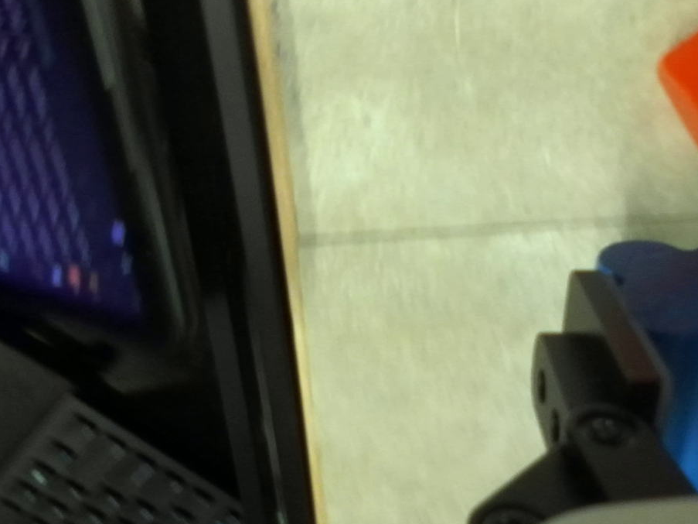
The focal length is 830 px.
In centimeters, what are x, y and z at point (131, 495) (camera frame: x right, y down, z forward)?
(-12.1, 13.1, 46.0)

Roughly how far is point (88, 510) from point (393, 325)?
12.77 inches

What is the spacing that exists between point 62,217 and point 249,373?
6.6cm

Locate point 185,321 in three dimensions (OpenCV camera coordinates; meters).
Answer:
(-0.037, 0.014, 0.190)

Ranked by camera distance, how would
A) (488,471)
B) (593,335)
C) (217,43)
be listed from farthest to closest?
(488,471) > (217,43) > (593,335)

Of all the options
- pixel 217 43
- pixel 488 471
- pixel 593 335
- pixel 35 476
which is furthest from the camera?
pixel 35 476

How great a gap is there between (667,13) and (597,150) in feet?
0.105

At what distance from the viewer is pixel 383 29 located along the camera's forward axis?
0.575 ft

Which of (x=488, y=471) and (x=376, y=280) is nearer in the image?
(x=376, y=280)

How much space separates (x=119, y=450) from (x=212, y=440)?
5.1 cm

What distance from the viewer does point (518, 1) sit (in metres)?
0.172

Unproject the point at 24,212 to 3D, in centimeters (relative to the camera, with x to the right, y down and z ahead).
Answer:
(-7.5, -1.1, 19.4)

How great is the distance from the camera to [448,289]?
0.680ft

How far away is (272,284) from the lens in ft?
0.681

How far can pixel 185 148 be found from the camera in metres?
0.190

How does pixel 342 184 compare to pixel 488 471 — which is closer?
pixel 342 184

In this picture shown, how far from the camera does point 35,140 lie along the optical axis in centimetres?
17.9

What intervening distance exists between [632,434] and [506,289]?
3.82 inches

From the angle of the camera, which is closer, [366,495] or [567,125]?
[567,125]

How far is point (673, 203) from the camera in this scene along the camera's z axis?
0.195 meters

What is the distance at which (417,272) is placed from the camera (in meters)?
0.205

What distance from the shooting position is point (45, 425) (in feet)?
1.463

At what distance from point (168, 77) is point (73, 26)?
0.082 feet
